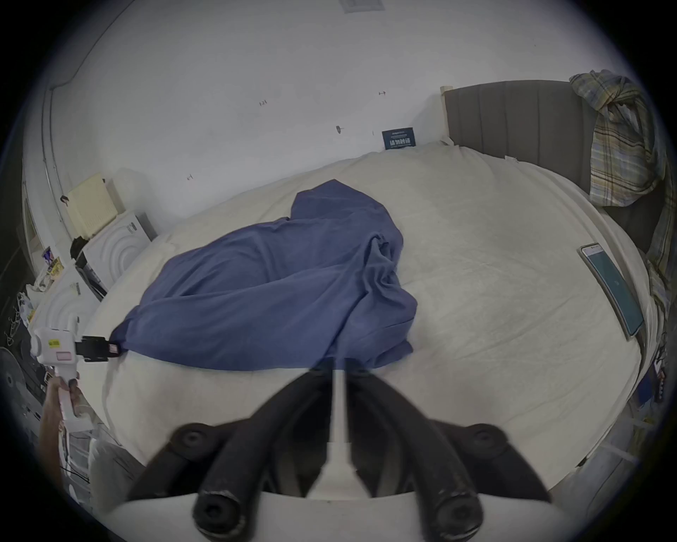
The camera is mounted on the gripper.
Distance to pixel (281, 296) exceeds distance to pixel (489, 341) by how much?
Approximately 8.8 cm.
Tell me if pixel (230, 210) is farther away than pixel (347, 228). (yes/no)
Yes.
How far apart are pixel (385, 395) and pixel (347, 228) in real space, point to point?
Just about 28.6 cm.
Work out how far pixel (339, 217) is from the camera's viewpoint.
It's roughly 36.2 cm from the lens.
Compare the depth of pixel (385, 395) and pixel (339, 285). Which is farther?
Farther: pixel (339, 285)
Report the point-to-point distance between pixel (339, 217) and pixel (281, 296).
approx 19.8 cm
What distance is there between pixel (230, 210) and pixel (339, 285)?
Just about 74.0 cm.
